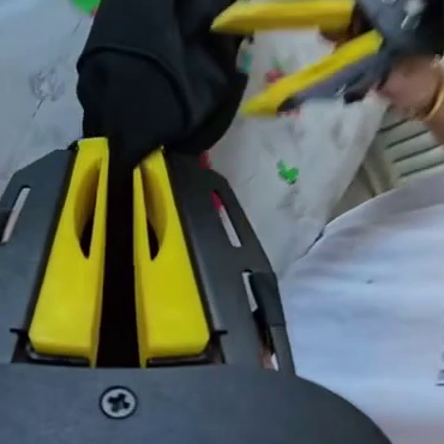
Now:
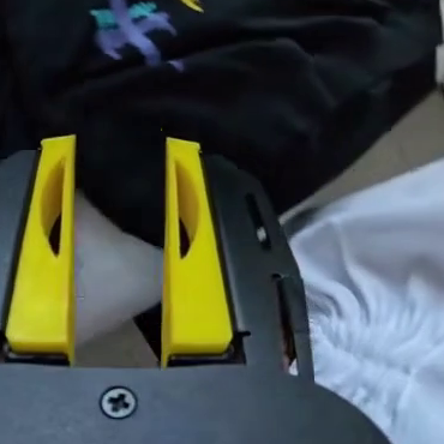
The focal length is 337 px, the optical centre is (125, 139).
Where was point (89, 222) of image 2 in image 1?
hidden
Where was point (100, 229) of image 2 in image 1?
hidden
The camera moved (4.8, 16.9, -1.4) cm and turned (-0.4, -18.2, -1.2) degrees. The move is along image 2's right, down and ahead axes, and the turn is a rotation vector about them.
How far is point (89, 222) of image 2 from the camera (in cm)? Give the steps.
Same point in image 1: hidden, so can't triangulate
Depth by eye ≈ 22.9 cm
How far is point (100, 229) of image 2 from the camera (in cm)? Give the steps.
Same point in image 1: hidden, so can't triangulate
Depth by eye ≈ 22.9 cm
